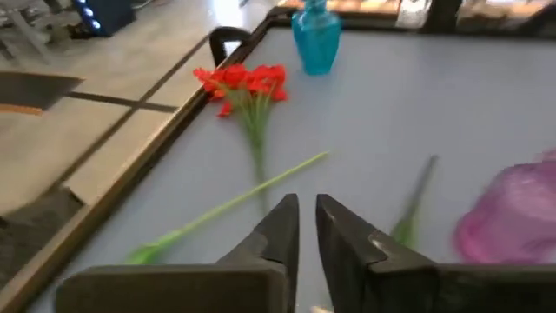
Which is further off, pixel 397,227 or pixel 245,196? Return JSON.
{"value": "pixel 245,196"}

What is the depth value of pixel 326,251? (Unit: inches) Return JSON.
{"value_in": 3.5}

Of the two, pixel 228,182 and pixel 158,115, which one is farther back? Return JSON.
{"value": "pixel 158,115"}

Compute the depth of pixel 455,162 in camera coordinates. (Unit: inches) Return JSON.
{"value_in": 13.7}

